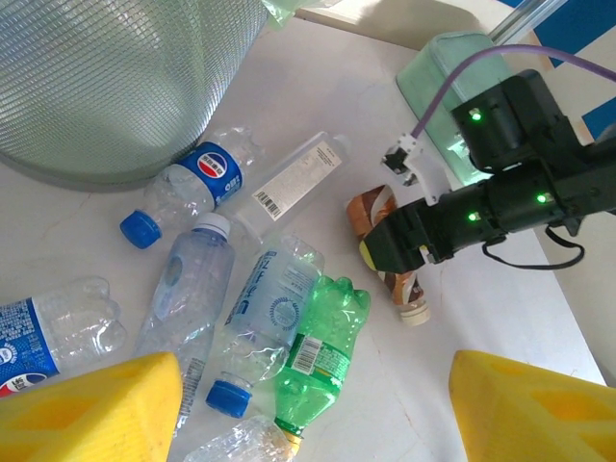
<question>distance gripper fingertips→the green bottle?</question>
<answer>24.0 cm.</answer>
